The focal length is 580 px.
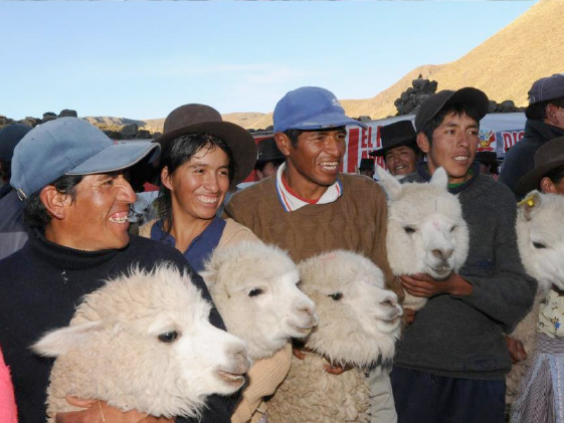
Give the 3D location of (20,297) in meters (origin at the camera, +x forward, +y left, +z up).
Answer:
(2.01, 0.94, -0.31)

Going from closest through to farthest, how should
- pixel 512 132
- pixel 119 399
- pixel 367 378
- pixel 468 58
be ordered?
pixel 119 399
pixel 367 378
pixel 512 132
pixel 468 58

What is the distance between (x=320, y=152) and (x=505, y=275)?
1142 millimetres

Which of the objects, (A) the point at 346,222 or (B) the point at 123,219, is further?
(A) the point at 346,222

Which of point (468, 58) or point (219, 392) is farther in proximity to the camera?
point (468, 58)

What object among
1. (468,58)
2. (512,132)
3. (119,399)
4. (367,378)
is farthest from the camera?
(468,58)

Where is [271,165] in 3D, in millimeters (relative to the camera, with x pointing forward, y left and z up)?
(7515, 136, 596)

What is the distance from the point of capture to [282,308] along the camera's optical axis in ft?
8.29

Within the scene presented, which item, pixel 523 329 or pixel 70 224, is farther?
pixel 523 329

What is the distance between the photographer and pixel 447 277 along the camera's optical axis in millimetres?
3072

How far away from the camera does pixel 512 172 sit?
4.52m

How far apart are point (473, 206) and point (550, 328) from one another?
91cm

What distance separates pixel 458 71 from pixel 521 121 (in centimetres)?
5631

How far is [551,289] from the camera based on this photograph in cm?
359

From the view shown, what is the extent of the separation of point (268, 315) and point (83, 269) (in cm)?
82

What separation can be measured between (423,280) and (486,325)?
412mm

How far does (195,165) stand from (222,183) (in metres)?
0.16

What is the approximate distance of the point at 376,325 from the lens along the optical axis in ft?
9.55

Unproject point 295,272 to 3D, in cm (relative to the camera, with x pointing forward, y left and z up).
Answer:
(265, -6, -28)

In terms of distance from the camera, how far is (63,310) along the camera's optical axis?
2067 mm

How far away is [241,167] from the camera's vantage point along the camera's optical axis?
3200 millimetres

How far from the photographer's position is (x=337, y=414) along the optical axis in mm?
2852

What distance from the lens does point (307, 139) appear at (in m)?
3.08
